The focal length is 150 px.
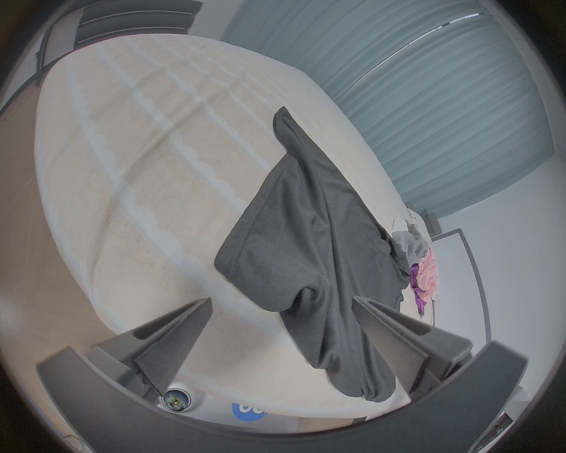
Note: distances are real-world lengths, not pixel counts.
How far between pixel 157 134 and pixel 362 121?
163.4cm

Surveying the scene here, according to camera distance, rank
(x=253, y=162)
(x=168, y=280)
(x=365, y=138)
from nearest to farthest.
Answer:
(x=168, y=280) → (x=253, y=162) → (x=365, y=138)

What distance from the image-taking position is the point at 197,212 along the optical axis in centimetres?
12.5

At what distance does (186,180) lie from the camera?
0.414 ft

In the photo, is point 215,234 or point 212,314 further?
point 215,234

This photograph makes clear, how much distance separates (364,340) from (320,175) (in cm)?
29.6

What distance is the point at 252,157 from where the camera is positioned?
7.47 inches

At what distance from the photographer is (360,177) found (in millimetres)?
460

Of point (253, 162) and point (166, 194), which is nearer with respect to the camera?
point (166, 194)

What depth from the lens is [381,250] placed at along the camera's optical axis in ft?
1.10

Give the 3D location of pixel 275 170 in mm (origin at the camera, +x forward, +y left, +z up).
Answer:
(202, 9, 76)

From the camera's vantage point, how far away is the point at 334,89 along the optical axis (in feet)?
3.51

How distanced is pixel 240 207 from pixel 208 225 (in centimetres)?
3.9

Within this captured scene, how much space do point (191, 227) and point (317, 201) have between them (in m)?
0.16

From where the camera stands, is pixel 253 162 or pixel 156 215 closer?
pixel 156 215

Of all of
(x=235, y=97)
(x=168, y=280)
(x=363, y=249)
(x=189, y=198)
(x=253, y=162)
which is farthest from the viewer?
(x=363, y=249)

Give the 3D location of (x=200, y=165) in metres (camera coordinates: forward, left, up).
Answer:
(0.140, 0.084, 0.062)

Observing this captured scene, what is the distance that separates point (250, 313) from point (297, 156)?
0.757ft

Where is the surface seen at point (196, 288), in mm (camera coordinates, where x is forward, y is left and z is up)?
(104, 67, -48)

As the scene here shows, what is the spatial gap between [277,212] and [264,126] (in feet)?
0.55

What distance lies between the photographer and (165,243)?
0.10 metres

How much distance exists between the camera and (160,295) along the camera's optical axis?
0.09m

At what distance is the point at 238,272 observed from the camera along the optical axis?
126mm
